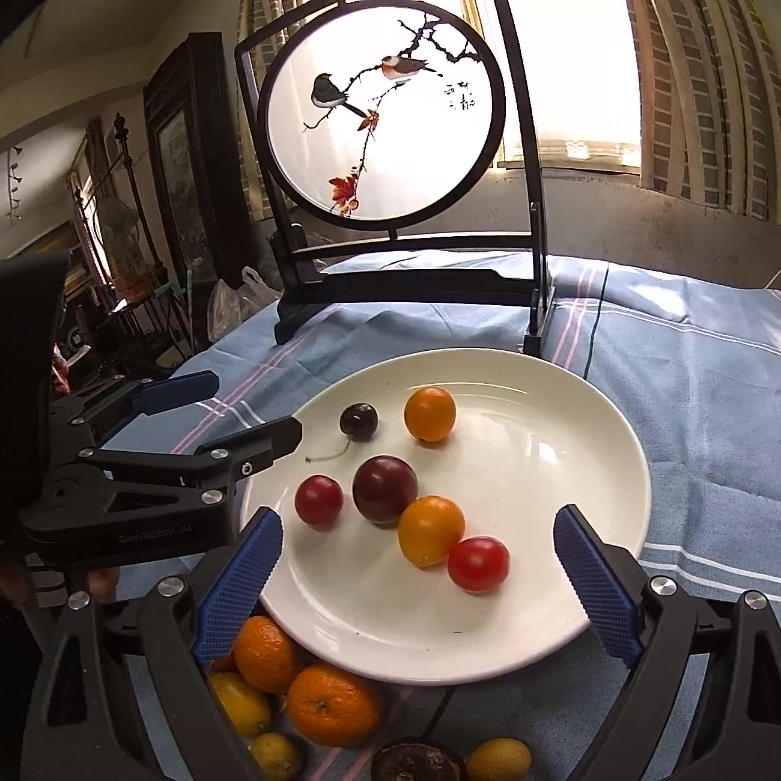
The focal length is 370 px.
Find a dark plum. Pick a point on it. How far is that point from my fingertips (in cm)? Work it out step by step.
Where the fingertips would meet: pixel (422, 510), depth ≈ 12.9 cm
Dark plum: pixel (384, 490), depth ≈ 20.6 cm
Ahead = object depth - fingertip depth = 20.6 - 12.9 = 7.7 cm
Right of the fingertips ≈ -2.1 cm
Down from the fingertips ≈ 1.0 cm
Total distance = sqrt(ahead^2 + right^2 + down^2) = sqrt(7.7^2 + (-2.1)^2 + 1.0^2) = 8.0 cm
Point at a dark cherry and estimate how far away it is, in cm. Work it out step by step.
Location: (358, 419)
Edges: (339, 422), (378, 422)
Apparent span = 378 - 339 = 39 px
True span ≈ 2.9 cm
Depth = focal length * true span / apparent span = 370 * 2.9 / 39 = 27.5 cm
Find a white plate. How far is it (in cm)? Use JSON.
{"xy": [568, 420], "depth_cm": 25.2}
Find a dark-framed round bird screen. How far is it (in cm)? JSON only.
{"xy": [384, 114], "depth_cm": 30.4}
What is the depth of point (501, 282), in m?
0.384
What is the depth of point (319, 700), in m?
0.118
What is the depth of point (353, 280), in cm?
46.4
